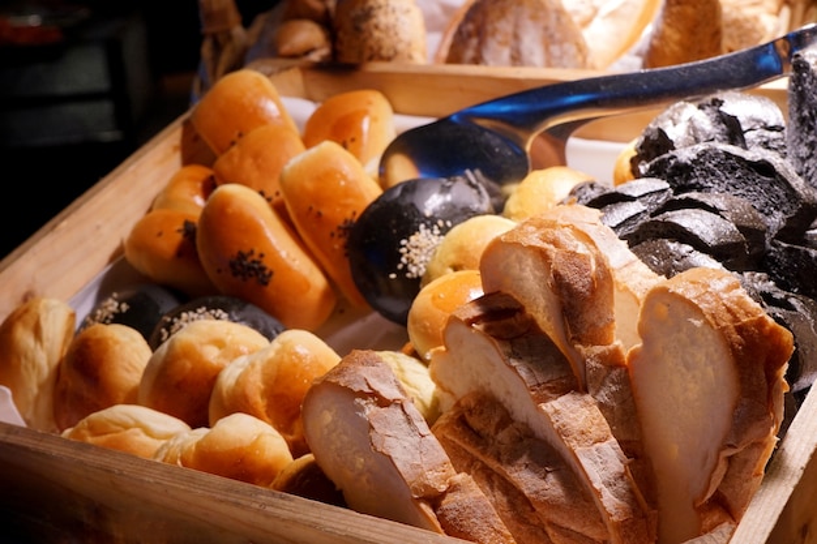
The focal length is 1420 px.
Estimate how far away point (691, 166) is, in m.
0.690
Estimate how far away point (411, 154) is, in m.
0.861
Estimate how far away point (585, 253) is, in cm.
59.8
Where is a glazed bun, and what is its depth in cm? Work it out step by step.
Position in the image: (329, 208)
Edge pixels: (319, 144), (353, 304)
Apparent size = √((353 - 319)² + (304 - 144)²) = 164 px
True size ≈ 9.5 cm
Depth = focal length · true size / apparent size = 1420 · 9.5 / 164 = 82.3 cm
